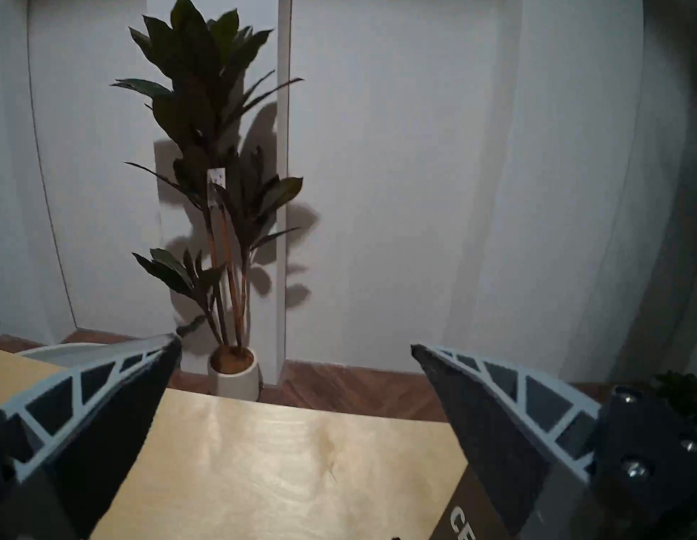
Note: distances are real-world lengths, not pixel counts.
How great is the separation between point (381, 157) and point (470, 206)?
42.3cm

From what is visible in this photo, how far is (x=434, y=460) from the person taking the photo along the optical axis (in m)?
0.522

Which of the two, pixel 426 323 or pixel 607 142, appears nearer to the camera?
pixel 607 142

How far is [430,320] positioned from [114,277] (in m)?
1.640

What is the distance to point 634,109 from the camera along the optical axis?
110.5 cm

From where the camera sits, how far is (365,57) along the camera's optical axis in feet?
4.068

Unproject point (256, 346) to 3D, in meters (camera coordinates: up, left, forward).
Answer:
(-0.358, 0.418, 1.570)

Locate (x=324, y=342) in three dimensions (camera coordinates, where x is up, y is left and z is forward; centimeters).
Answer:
(-37.4, 11.5, 178.7)

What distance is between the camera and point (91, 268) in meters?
1.647

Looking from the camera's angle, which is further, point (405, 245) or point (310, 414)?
point (405, 245)

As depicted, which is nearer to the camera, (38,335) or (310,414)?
(310,414)

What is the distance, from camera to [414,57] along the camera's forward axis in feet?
4.047

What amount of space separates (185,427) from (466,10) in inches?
60.23

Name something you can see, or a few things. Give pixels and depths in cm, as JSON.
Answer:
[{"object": "potted plant", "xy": [210, 136], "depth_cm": 104.1}]

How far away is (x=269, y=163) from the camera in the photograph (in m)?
1.226

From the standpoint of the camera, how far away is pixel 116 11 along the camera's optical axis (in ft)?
3.735

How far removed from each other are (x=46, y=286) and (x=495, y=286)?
86.80 inches

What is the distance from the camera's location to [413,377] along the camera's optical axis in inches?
69.87
